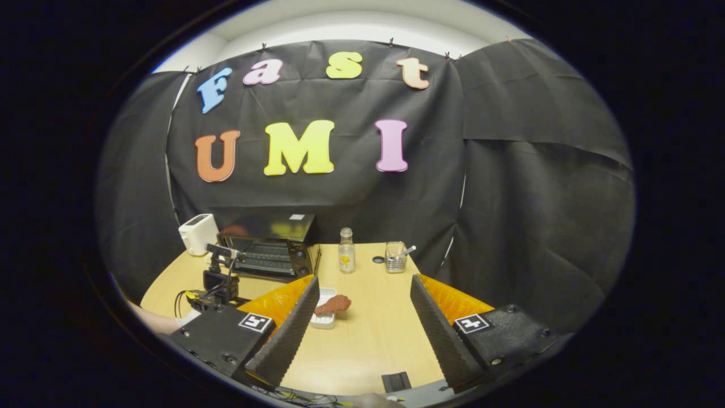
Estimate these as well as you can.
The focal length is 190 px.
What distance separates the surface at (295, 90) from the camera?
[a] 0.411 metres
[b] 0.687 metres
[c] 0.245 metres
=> b
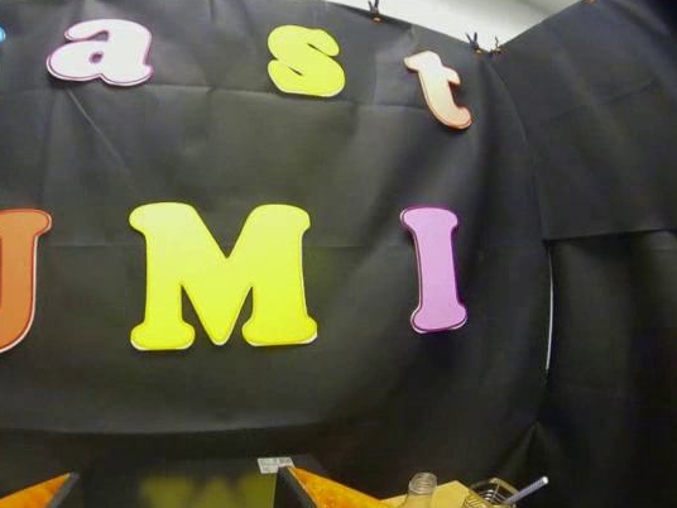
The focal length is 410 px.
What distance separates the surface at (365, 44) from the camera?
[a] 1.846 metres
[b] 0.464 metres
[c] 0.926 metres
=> c
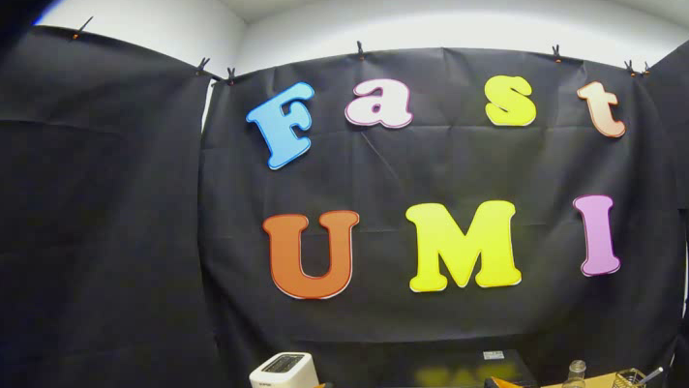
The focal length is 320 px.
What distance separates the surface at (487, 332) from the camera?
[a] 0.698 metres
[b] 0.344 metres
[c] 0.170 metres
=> a
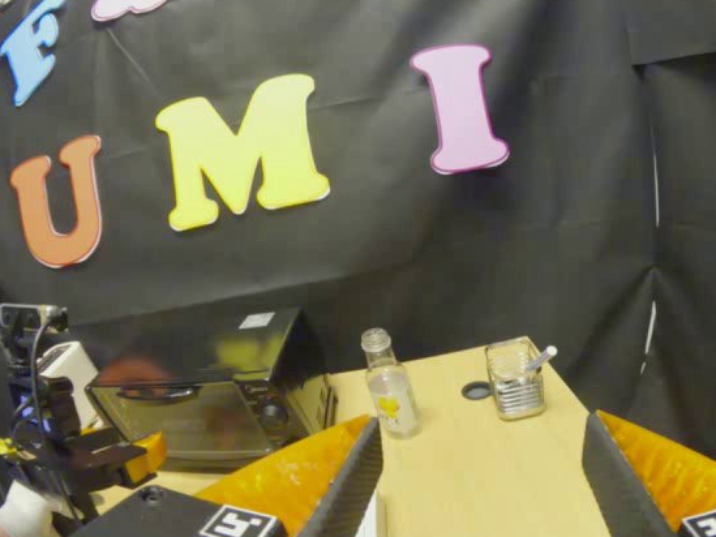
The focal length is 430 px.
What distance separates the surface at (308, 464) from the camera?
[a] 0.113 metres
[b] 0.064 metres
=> a
